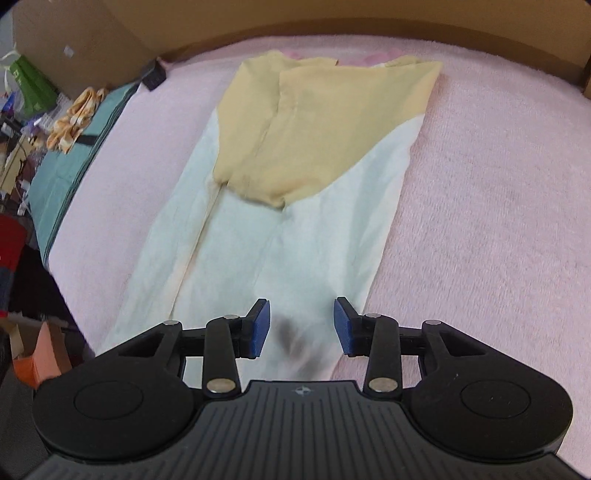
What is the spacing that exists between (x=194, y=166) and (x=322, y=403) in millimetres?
244

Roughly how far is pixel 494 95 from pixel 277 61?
0.221m

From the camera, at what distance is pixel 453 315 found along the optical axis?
5.72 inches

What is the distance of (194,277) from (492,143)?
0.856ft

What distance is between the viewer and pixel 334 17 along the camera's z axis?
0.233m

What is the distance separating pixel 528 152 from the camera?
159mm

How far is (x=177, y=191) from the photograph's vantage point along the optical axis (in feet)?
0.791

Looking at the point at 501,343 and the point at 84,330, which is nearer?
the point at 501,343

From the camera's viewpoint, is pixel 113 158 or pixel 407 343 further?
pixel 113 158

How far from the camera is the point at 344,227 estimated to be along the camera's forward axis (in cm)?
17.4

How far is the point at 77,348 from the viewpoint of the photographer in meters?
1.208

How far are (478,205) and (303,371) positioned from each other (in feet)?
0.520

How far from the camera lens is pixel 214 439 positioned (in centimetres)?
4.1

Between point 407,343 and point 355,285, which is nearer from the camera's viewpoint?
point 407,343

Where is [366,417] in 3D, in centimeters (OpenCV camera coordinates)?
(1.3, 3.5, 4.8)

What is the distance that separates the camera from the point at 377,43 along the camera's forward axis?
0.794 ft

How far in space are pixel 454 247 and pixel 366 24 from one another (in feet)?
0.861

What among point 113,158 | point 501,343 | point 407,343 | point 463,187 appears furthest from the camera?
point 113,158

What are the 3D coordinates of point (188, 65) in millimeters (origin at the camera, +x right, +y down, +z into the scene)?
(-195, -309, 369)

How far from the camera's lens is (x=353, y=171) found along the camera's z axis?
0.185 meters

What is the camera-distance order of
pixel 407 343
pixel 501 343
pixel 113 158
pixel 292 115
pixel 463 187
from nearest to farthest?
1. pixel 407 343
2. pixel 501 343
3. pixel 463 187
4. pixel 292 115
5. pixel 113 158

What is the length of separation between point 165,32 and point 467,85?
44.9 cm

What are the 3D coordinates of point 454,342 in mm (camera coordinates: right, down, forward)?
(51, 32, 78)
